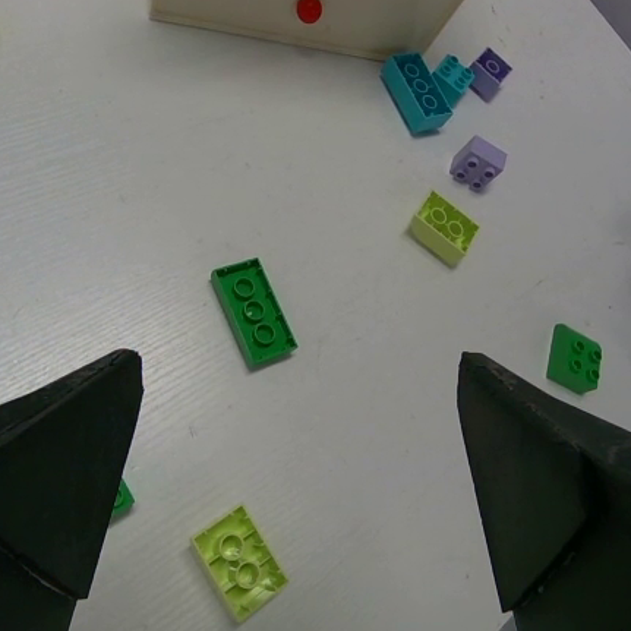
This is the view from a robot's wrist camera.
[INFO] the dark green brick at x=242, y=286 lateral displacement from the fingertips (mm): 43 left
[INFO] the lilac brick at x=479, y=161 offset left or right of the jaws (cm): 13.2 right
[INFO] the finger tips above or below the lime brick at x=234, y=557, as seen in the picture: above
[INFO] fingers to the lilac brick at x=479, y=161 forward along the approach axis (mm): 292
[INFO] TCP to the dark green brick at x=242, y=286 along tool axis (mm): 154
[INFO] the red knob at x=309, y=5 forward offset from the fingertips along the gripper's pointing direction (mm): 356
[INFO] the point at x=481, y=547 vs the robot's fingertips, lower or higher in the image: lower
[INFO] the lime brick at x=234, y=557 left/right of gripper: left
